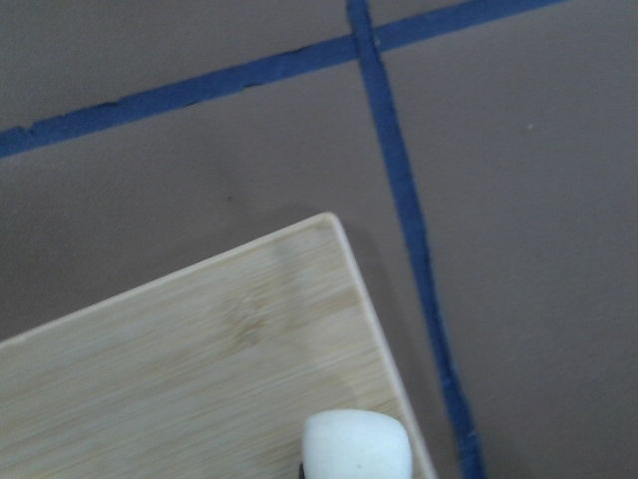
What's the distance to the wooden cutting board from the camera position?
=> Around 16.7 centimeters
